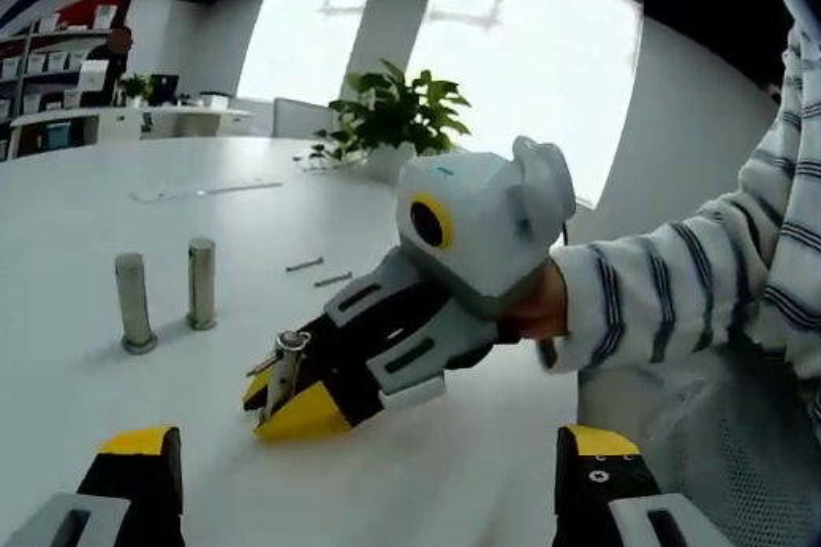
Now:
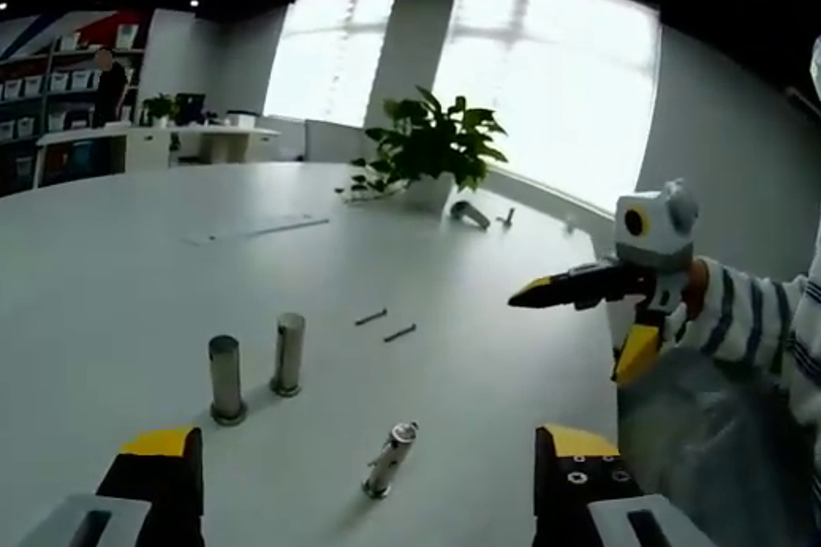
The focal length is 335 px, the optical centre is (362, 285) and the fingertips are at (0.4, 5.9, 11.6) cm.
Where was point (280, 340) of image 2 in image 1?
[191, 266]
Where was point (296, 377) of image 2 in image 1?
[210, 309]
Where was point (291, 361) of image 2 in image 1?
[204, 290]
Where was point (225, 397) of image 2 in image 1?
[133, 324]
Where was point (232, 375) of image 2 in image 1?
[138, 300]
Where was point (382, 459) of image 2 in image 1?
[264, 369]
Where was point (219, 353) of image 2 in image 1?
[123, 273]
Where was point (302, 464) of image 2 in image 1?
[202, 392]
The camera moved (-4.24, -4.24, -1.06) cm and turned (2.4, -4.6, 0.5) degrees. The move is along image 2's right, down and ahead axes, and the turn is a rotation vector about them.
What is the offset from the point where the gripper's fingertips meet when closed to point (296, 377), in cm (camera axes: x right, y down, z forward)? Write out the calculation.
In image 1: (210, 309)
Lens distortion: too large to triangulate
Estimated depth ~ 24.6 cm
Right of the camera ~ -5.0 cm
Down from the camera ~ 7.0 cm
Offset = (right, down, depth) - fingertips = (-5.0, 7.0, 24.6) - (0.4, 5.9, 11.6) = (-5.4, 1.1, 13.0) cm
Between the fingers? no
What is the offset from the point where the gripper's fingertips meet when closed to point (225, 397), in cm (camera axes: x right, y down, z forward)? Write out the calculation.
In image 1: (133, 324)
Lens distortion: too large to triangulate
Estimated depth ~ 20.0 cm
Right of the camera ~ -9.1 cm
Down from the camera ~ 7.4 cm
Offset = (right, down, depth) - fingertips = (-9.1, 7.4, 20.0) - (0.4, 5.9, 11.6) = (-9.5, 1.5, 8.4) cm
Between the fingers? no
